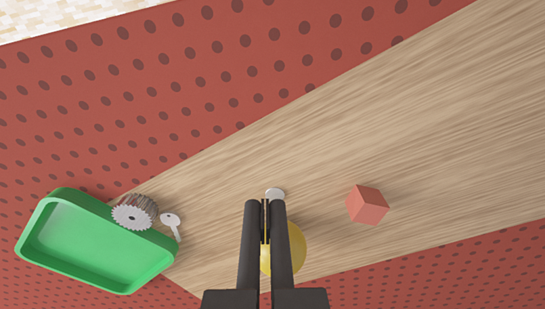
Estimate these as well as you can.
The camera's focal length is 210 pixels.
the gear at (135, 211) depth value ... 0.211m
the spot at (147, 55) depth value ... 0.148m
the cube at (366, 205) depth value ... 0.190m
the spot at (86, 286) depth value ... 0.331m
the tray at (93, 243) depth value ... 0.264m
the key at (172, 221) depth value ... 0.238m
